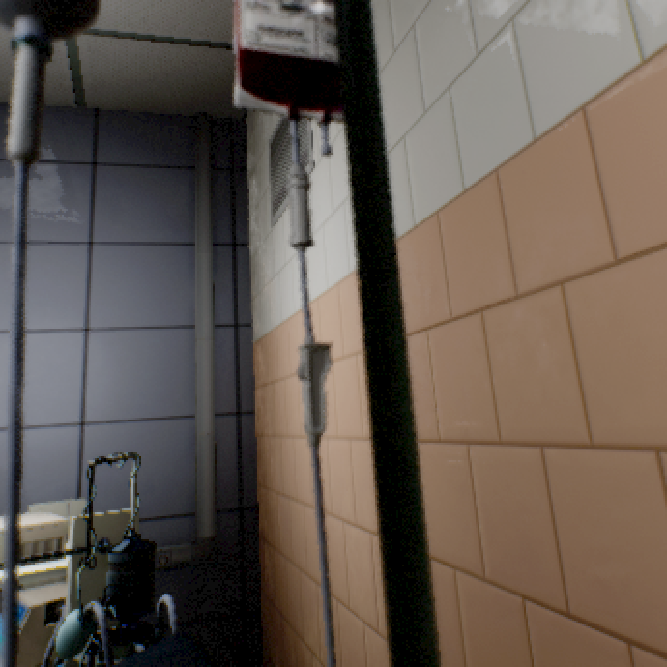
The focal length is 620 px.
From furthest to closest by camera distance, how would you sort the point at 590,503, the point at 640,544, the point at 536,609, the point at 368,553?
1. the point at 368,553
2. the point at 536,609
3. the point at 590,503
4. the point at 640,544

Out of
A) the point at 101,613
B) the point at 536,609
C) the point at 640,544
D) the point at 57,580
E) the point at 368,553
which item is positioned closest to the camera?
the point at 640,544

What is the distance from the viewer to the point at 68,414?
3303mm

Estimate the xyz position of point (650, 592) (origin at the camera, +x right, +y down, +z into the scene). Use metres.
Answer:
(0.42, 0.33, 0.90)

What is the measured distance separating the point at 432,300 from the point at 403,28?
72 centimetres

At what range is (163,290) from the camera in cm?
352

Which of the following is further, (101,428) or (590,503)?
(101,428)

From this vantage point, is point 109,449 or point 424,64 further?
point 109,449

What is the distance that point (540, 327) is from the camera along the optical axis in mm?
1074

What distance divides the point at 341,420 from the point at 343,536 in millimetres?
360

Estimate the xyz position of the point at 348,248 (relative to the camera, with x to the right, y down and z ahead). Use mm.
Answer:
(49, -286, 1989)

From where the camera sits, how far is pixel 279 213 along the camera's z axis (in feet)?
9.57

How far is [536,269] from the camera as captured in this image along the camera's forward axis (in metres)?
1.07

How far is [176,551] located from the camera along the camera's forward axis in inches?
131

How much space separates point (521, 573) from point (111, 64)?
3042 mm

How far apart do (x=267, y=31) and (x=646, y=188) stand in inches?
25.0

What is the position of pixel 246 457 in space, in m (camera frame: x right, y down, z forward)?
(-0.48, 0.64, 3.55)

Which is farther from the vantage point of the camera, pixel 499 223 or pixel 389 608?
pixel 499 223

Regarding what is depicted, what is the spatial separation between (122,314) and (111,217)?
1.87 feet

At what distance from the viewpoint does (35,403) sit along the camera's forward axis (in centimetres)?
326

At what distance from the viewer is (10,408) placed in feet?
0.73

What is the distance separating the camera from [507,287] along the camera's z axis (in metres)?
1.16

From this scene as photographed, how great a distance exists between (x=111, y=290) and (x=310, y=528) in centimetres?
176
